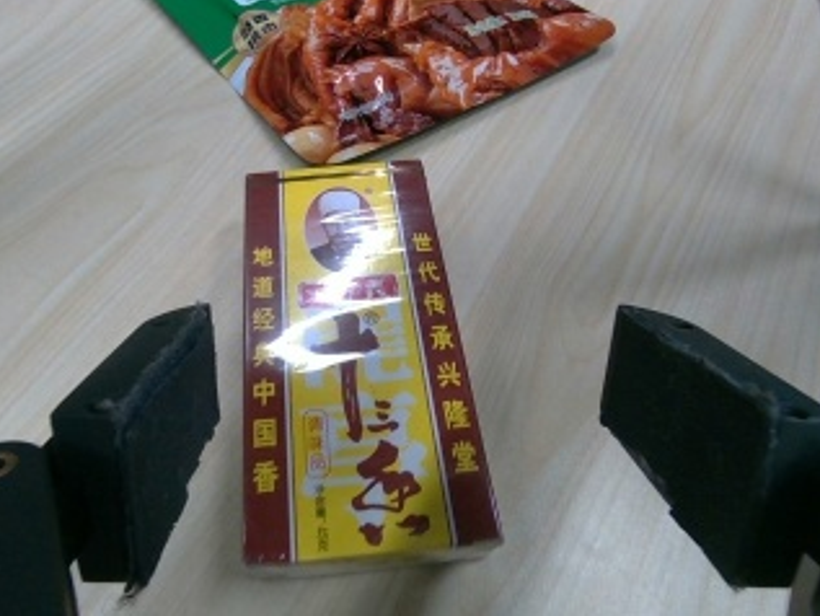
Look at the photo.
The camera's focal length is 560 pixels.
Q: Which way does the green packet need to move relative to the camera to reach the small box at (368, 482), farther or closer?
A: Closer.
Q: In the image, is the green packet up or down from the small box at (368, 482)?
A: Up.
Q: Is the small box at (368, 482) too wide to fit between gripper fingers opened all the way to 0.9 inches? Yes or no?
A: Yes.
